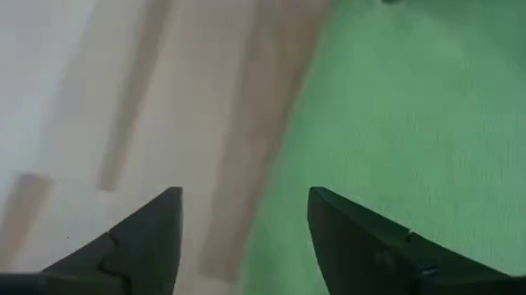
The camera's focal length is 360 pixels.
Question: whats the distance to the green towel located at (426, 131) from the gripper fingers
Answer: 117 mm

